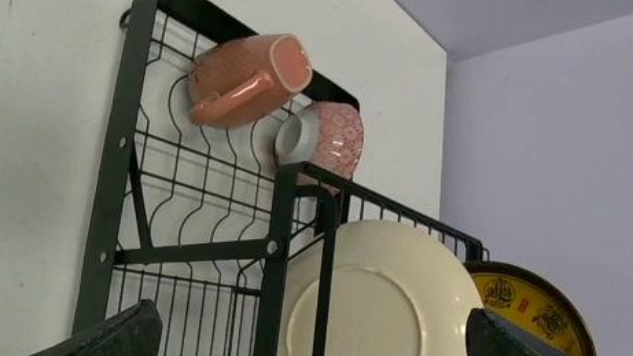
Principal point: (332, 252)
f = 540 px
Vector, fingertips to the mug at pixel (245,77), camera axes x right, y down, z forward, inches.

-2.9, -6.9, 13.2

